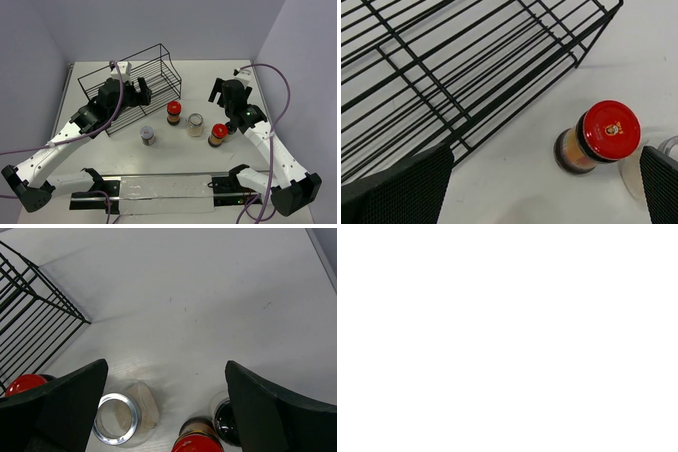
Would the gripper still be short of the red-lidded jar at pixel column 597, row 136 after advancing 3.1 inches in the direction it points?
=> yes
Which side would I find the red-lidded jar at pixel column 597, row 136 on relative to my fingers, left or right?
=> right
